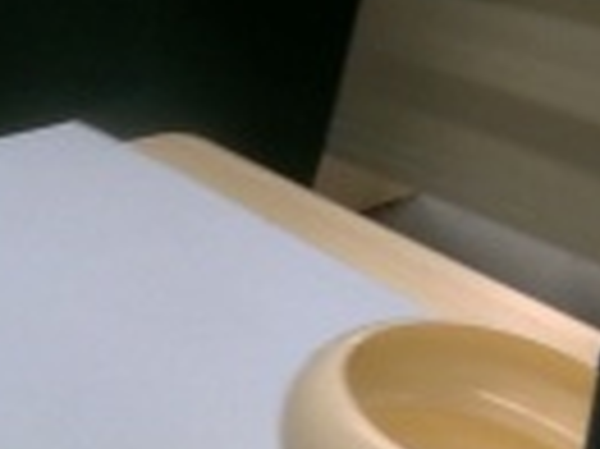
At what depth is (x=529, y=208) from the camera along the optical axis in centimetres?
172.3

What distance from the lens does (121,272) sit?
0.52m

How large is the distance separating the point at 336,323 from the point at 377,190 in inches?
56.25

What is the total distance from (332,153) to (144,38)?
0.82m

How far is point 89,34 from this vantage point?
3.594 feet

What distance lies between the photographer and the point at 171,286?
20.09 inches

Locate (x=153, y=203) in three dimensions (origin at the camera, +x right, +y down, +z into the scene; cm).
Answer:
(-8.9, -1.3, 60.2)

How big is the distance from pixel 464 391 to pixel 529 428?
0.02 m

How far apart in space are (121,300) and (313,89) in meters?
1.02

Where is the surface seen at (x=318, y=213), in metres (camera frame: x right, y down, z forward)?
(0.008, -0.007, 0.678)

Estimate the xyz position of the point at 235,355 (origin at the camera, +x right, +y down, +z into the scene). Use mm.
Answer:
(-30, 60, 463)

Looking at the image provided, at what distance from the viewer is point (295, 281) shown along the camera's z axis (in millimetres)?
538

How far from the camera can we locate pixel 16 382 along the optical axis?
41.1cm

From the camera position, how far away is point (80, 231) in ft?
1.81

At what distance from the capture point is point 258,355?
46.6cm

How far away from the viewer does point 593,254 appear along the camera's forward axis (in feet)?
5.47
